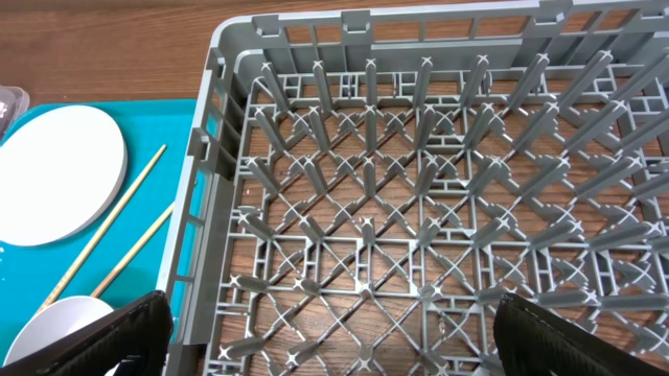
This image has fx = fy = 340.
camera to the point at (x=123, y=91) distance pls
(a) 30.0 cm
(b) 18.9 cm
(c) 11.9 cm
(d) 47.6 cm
d
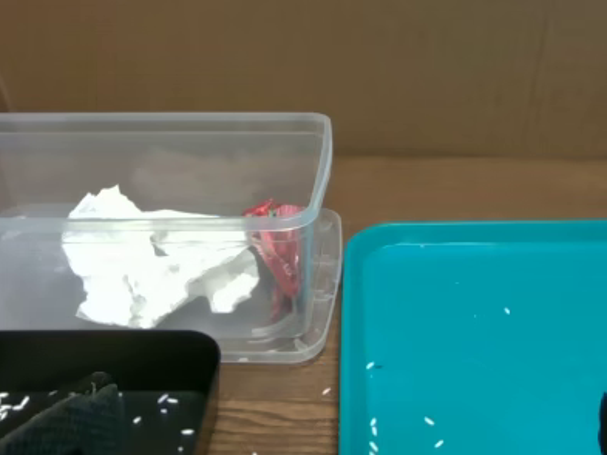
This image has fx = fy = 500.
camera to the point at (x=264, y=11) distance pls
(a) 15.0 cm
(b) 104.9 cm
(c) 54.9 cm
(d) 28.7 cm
c
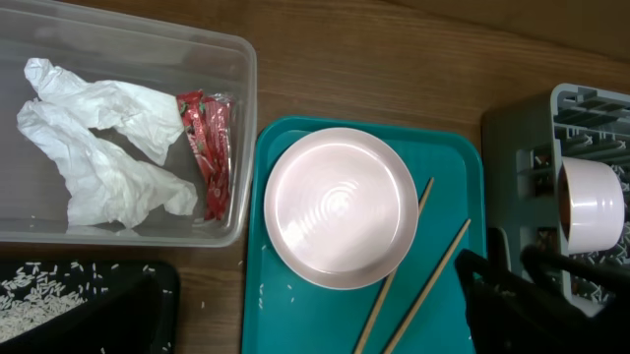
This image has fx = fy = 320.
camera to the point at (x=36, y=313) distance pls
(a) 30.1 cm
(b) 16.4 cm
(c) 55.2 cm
a
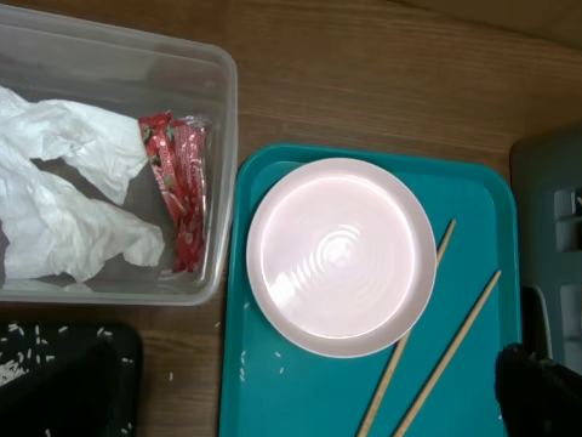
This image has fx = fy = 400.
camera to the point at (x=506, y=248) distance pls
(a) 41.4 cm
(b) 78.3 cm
a
